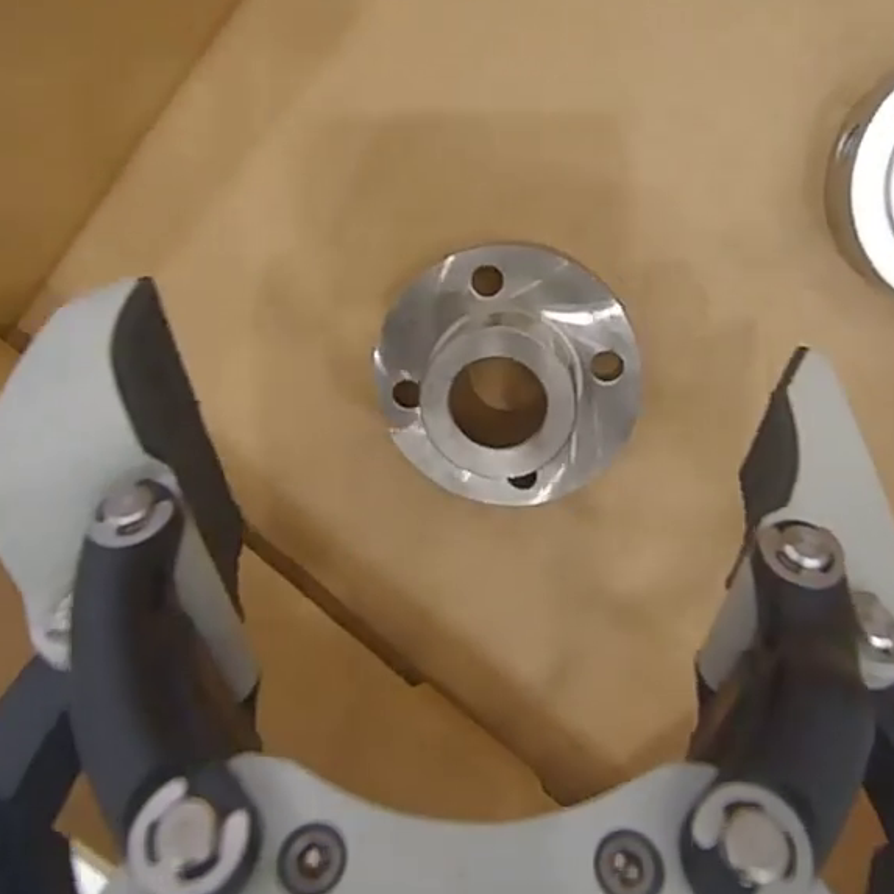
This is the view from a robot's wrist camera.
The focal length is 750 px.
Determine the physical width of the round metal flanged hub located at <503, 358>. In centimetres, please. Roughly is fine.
5 centimetres
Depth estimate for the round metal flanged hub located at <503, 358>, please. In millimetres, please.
157 millimetres
